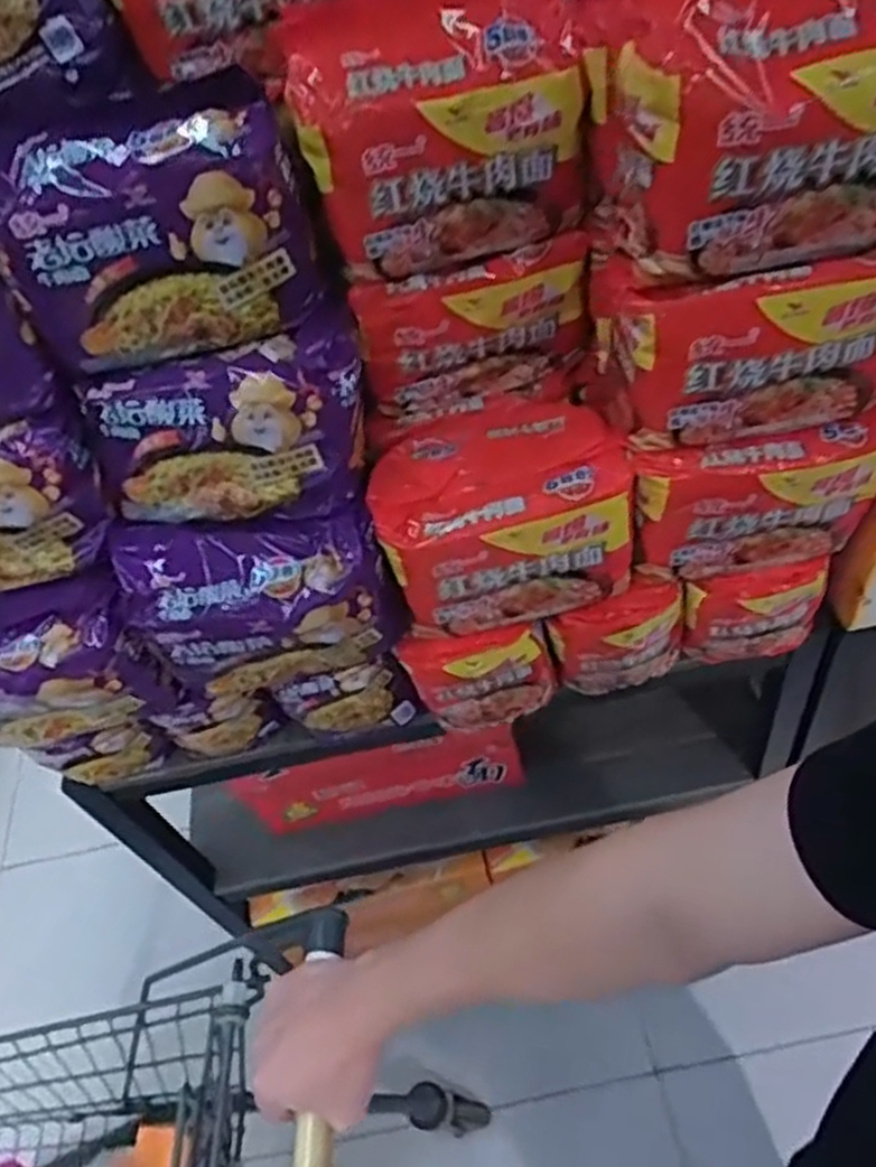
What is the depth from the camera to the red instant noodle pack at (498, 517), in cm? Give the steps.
Edge pixels: (365, 499), (633, 497)
True size parallel to the image plane ~ 23.1 cm
Size in the image = sqrt((633 - 365)**2 + (499 - 497)**2) = 268 px
Focal length ~ 850 px
Distance from the camera = focal length * true size / size in the image = 850 * 23.1 / 268 = 73.3 cm
